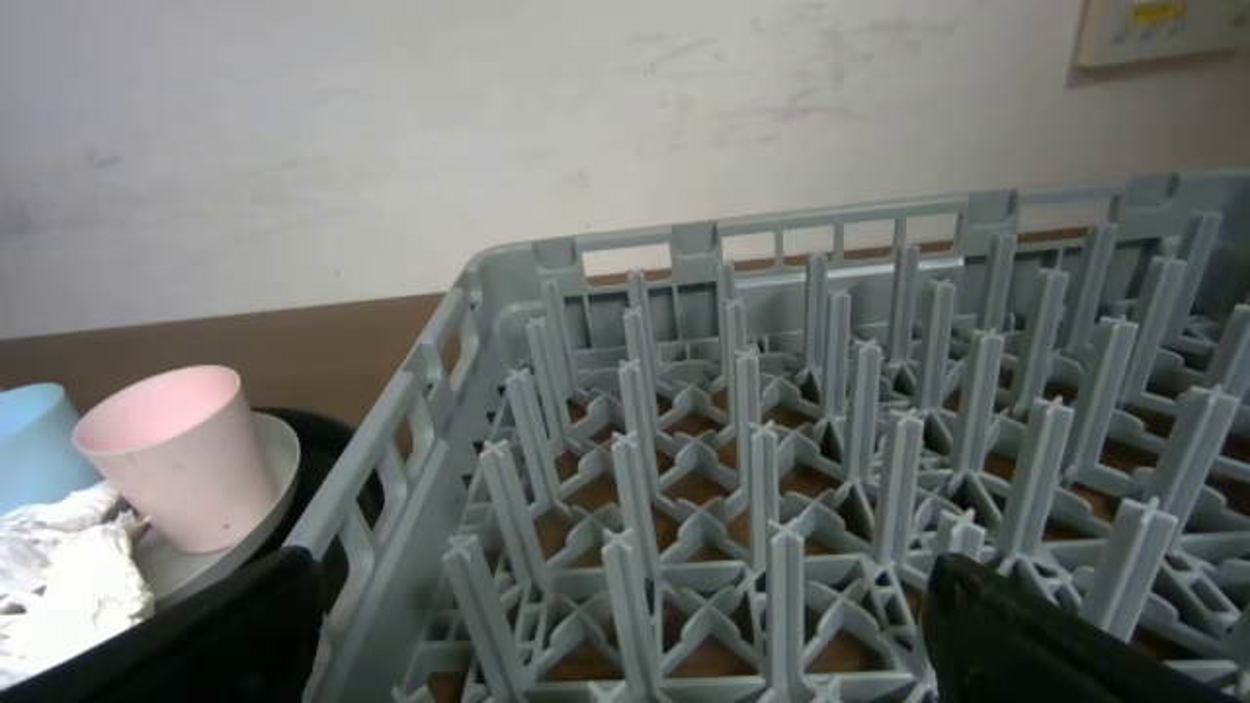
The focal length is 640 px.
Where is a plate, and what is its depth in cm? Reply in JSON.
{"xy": [282, 459], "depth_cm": 37.4}
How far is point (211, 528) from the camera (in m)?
0.34
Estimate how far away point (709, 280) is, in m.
0.43
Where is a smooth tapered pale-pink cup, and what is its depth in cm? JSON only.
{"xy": [168, 450], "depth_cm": 30.1}
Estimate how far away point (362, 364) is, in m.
0.54
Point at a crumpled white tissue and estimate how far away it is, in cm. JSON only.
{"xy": [71, 567], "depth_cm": 26.9}
